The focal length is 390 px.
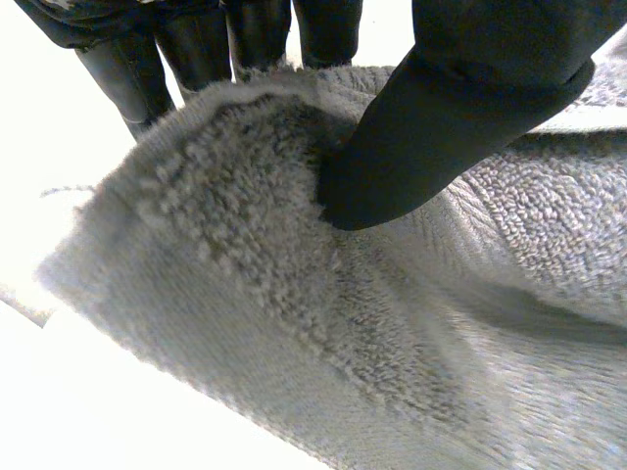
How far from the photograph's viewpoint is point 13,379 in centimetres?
46.5

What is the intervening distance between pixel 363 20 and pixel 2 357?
0.77 meters

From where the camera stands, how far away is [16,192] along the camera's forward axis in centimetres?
54.1

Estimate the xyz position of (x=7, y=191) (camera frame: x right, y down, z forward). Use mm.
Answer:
(-432, -66, 536)

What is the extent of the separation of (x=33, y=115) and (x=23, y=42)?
0.09 m

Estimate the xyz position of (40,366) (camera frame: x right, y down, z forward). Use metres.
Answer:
(-0.363, 0.171, 0.505)

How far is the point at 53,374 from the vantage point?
47.1cm

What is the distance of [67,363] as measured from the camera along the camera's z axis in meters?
0.47

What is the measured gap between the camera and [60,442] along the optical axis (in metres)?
0.37

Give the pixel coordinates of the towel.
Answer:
[293,323]

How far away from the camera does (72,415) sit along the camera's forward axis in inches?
15.42

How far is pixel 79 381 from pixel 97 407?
0.222 feet

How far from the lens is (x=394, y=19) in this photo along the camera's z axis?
2.398 ft

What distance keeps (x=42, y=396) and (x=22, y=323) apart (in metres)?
0.18

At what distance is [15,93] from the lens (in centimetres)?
50.5
